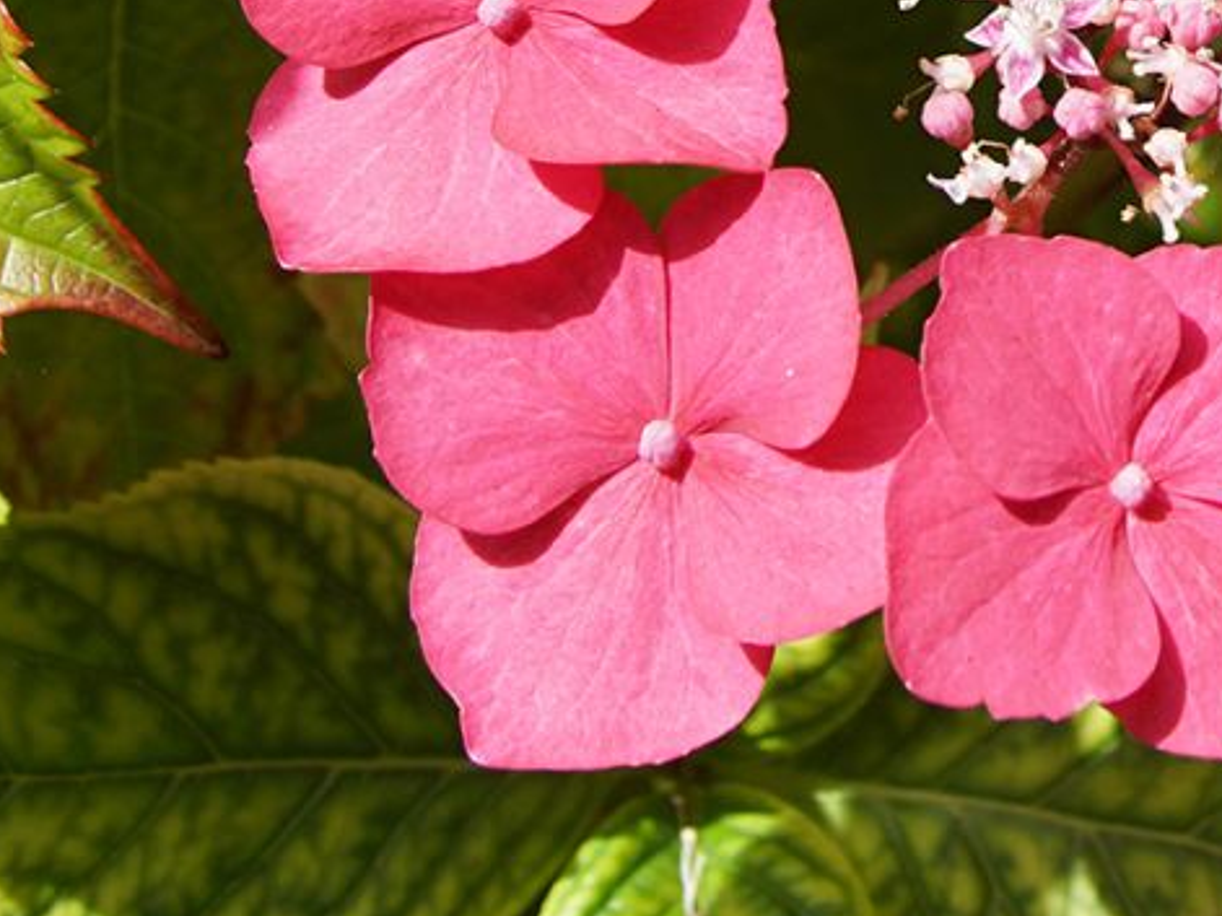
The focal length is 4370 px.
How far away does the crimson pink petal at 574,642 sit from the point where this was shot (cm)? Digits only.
28.8
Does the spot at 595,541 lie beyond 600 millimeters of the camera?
No
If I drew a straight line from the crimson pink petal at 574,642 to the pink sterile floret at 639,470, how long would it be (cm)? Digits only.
1.2
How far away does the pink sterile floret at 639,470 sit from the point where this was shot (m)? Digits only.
0.291
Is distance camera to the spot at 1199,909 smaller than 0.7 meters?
Yes
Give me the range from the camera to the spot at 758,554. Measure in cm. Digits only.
28.8
